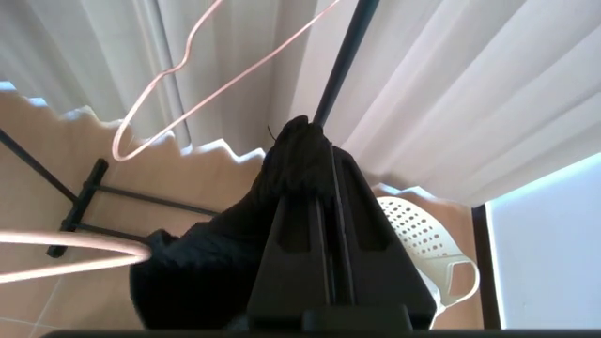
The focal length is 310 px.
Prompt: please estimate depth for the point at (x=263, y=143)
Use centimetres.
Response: The point at (x=263, y=143) sits about 134.3 cm away.

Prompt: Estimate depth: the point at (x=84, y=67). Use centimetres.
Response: Roughly 101.2 cm from the viewpoint.

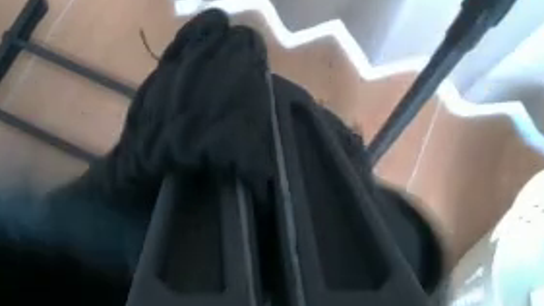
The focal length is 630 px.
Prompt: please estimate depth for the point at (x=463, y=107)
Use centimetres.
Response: The point at (x=463, y=107) sits about 135.2 cm away.

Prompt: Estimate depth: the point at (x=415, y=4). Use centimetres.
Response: Roughly 111.3 cm from the viewpoint.

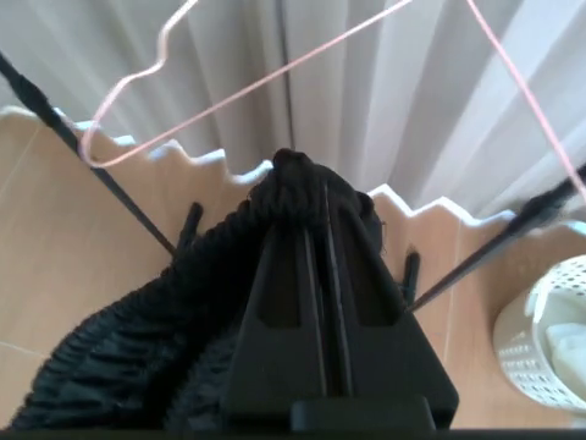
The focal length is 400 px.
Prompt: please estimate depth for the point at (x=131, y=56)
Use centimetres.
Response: The point at (x=131, y=56) sits about 96.8 cm away.

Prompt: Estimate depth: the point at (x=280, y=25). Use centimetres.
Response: Roughly 74.1 cm from the viewpoint.

